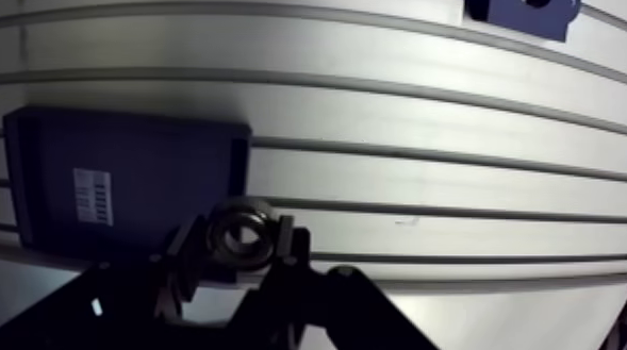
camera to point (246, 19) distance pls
roughly 275 millimetres
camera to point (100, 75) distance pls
roughly 285 millimetres
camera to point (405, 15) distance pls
roughly 278 millimetres
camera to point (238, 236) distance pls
roughly 177 millimetres
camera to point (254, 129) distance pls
roughly 307 millimetres
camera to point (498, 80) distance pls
roughly 299 millimetres
